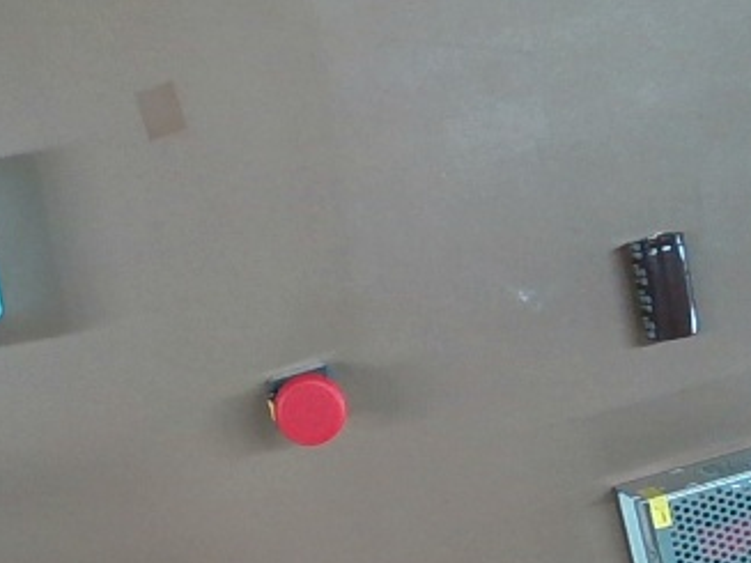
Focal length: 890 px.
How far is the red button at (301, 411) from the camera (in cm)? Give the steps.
Actual size: about 4.1 cm
Edge pixels: (272, 419), (345, 401)
Size in the image = sqrt((345 - 272)^2 + (419 - 401)^2) = 75 px
Distance from the camera = focal length * actual size / size in the image = 890 * 4.1 / 75 = 48.7 cm
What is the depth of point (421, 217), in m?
0.540
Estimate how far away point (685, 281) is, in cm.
52.6
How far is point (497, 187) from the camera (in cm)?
53.8
